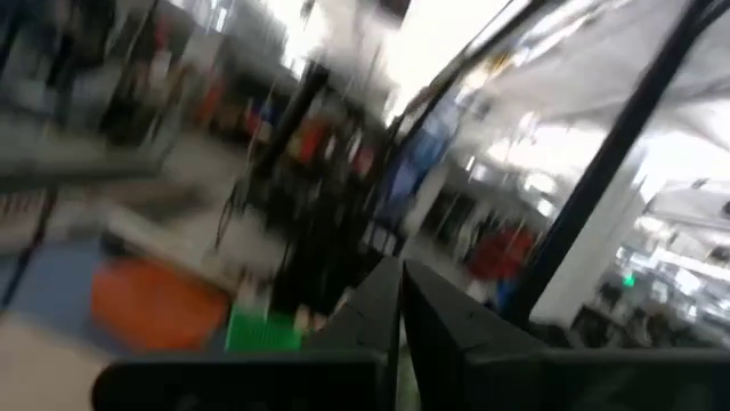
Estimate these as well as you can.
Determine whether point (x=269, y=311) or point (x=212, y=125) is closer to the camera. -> Point (x=269, y=311).
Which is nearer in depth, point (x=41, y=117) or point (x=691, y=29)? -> Point (x=691, y=29).
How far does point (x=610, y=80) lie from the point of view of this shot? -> Approx. 2.70 m.
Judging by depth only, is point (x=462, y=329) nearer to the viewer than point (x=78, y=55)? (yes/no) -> Yes.
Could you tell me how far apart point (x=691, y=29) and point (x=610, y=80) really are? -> Approx. 2.73 m.
